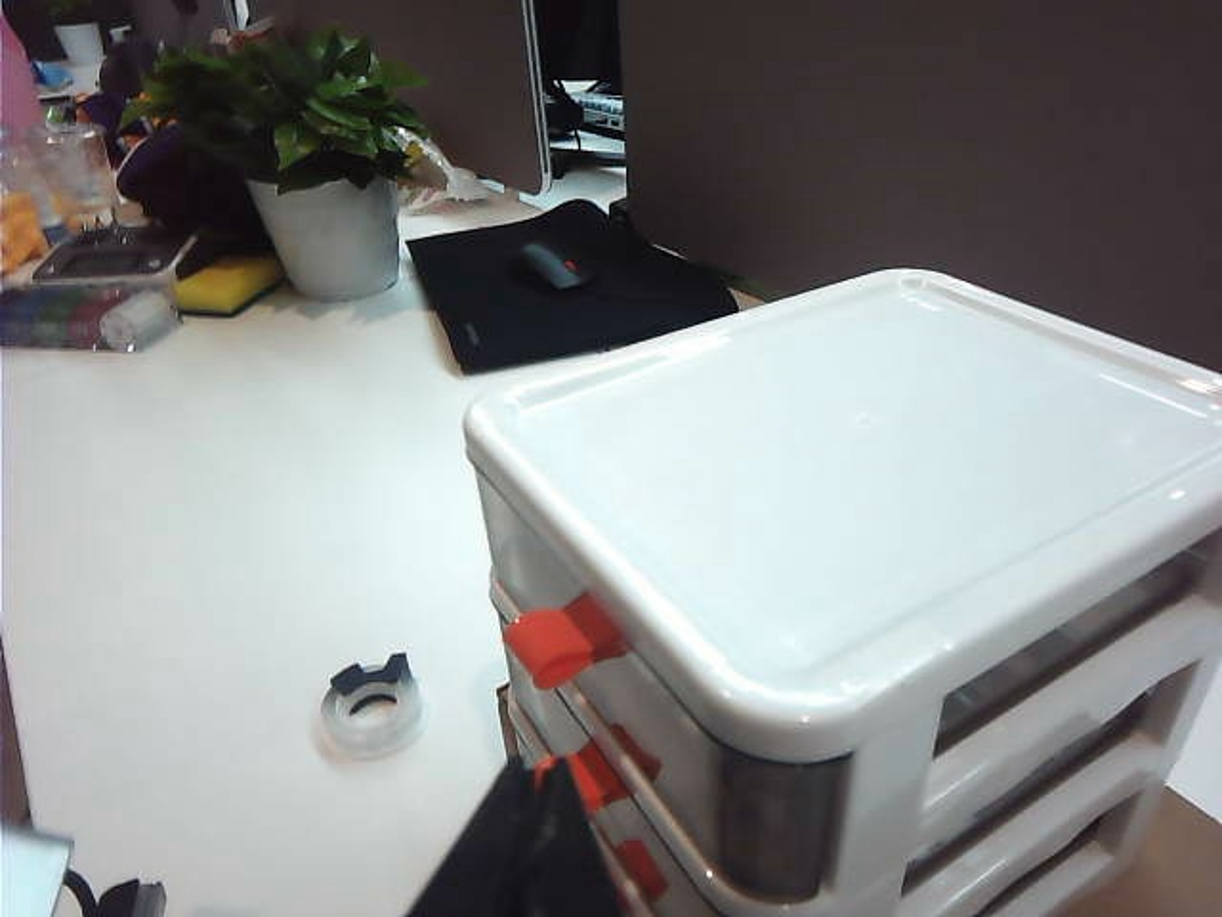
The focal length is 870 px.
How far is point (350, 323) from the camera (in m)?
0.88
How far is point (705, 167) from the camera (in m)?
0.85
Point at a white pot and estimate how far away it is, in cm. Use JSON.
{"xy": [333, 230], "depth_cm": 88.3}
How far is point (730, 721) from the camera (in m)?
0.14
